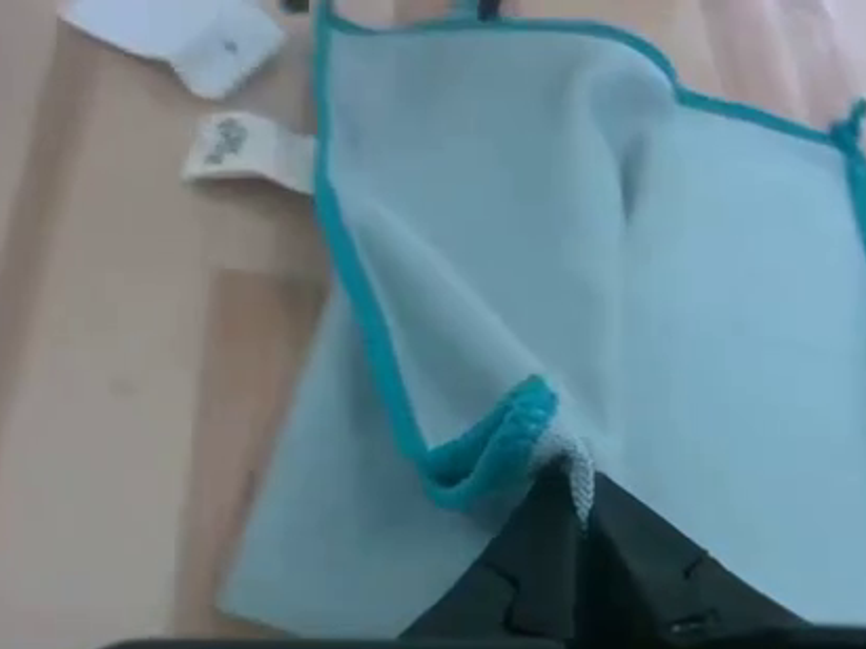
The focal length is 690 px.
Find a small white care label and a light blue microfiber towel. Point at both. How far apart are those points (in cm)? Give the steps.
Small white care label: pixel (244, 148), depth ≈ 17.6 cm
Light blue microfiber towel: pixel (612, 311), depth ≈ 18.8 cm
Gap across the image ≈ 10.6 cm
Depth gap = 18.8 - 17.6 = 1.2 cm
Distance = √(gap across the image² + depth gap²) = √(10.6² + 1.2²) = 10.7 cm
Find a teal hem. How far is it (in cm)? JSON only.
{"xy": [841, 137], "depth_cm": 28.3}
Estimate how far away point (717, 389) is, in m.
0.205
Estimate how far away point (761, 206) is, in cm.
24.9
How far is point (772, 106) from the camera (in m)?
0.280
